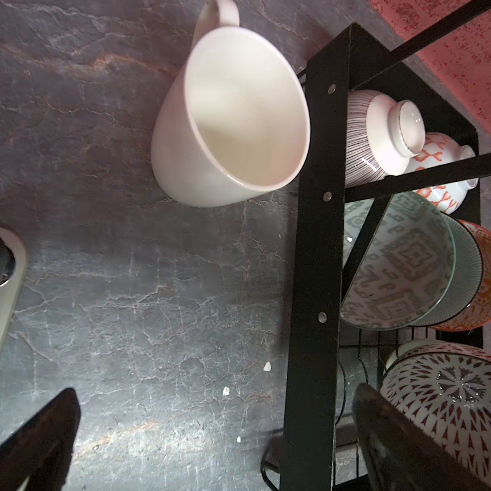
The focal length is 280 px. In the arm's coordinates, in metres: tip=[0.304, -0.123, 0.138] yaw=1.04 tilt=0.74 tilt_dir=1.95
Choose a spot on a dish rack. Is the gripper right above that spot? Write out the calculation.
Dish rack: at (338, 75)
Going straight down, the gripper lands at: (128, 332)
Gap right in the image ≈ 0.164 m
Gap up in the image ≈ 0.205 m
Image right, in the arm's axes = (cos(yaw), sin(yaw)) = (cos(1.04), sin(1.04)) = (0.506, 0.862)
Image up, in the arm's axes = (-sin(yaw), cos(yaw)) = (-0.862, 0.506)
Move = gap right * image right + gap up * image up = 0.164 * (0.506, 0.862) + 0.205 * (-0.862, 0.506) = (-0.094, 0.245) m
New position = tip + move = (0.304, -0.123) + (-0.094, 0.245) = (0.210, 0.122) m
Length of the move = sqrt((-0.094)^2 + 0.245^2) = 0.262 m
Lined up (within 0.02 m)? 0.262 >= 0.02, so no
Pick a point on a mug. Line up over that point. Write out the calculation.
Mug: at (253, 103)
Going straight down, the gripper lands at: (128, 332)
Gap right in the image ≈ 0.061 m
Gap up in the image ≈ 0.146 m
Image right, in the arm's axes = (cos(yaw), sin(yaw)) = (cos(1.04), sin(1.04)) = (0.506, 0.862)
Image up, in the arm's axes = (-sin(yaw), cos(yaw)) = (-0.862, 0.506)
Move = gap right * image right + gap up * image up = 0.061 * (0.506, 0.862) + 0.146 * (-0.862, 0.506) = (-0.095, 0.126) m
New position = tip + move = (0.304, -0.123) + (-0.095, 0.126) = (0.209, 0.003) m
Length of the move = sqrt((-0.095)^2 + 0.126^2) = 0.158 m
Already lined up (within 0.02 m)? 0.158 >= 0.02, so no
